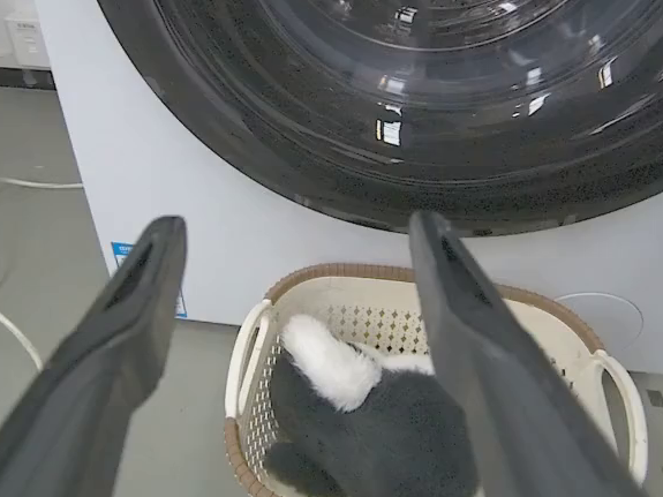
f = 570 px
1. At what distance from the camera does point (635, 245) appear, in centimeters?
50.2 centimetres
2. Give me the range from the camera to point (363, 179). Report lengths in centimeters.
42.8 centimetres
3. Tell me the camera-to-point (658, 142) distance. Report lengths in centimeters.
38.1 centimetres
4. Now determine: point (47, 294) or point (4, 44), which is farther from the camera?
point (4, 44)
